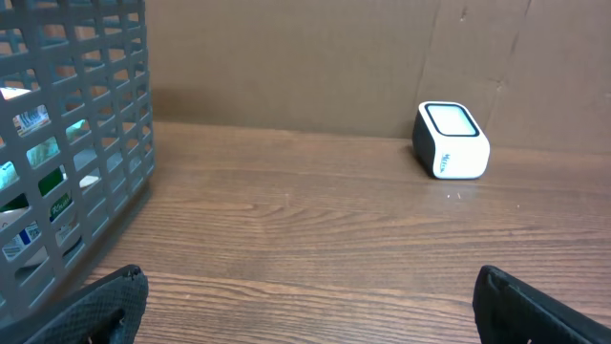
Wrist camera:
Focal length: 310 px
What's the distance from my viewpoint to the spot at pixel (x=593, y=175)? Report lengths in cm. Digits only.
52.2

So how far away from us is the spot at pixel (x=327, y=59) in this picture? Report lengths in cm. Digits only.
55.8

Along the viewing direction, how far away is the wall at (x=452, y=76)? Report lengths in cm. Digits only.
55.4

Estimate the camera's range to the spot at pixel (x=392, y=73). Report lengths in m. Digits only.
0.559

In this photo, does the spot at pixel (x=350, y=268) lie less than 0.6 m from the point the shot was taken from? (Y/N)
Y

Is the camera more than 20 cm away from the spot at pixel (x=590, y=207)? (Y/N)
Y

